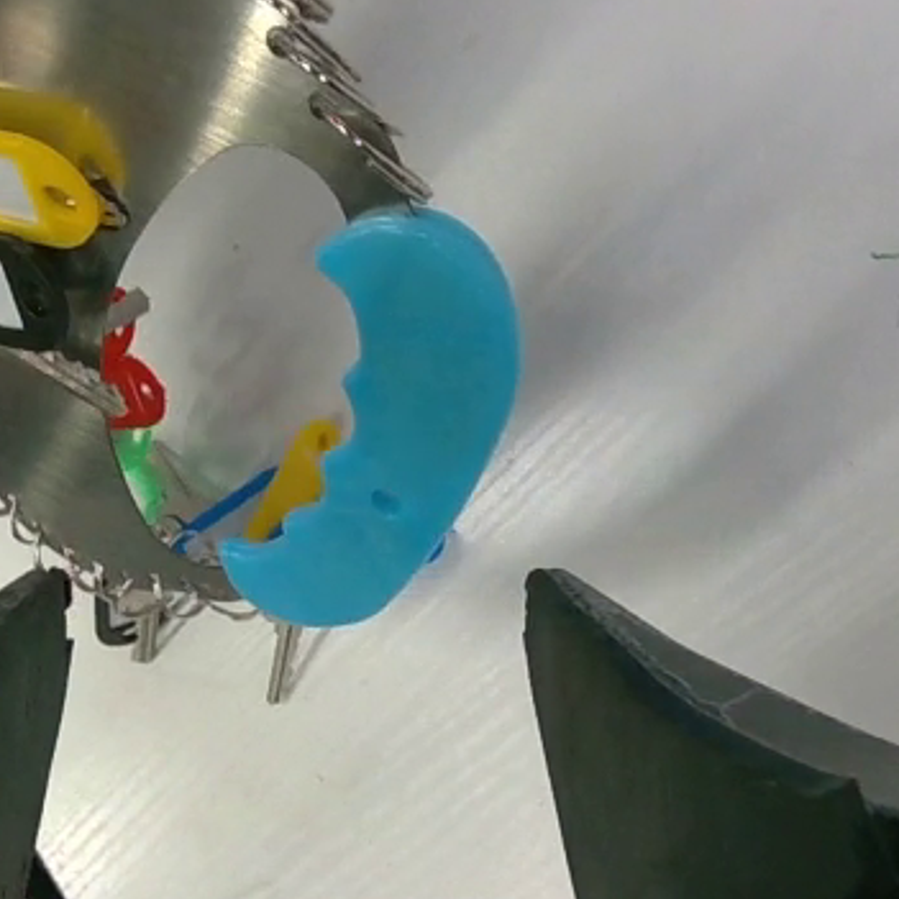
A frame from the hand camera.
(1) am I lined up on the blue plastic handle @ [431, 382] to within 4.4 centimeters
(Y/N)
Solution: Y.
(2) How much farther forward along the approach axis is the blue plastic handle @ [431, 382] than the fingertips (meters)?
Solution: 0.032 meters more.
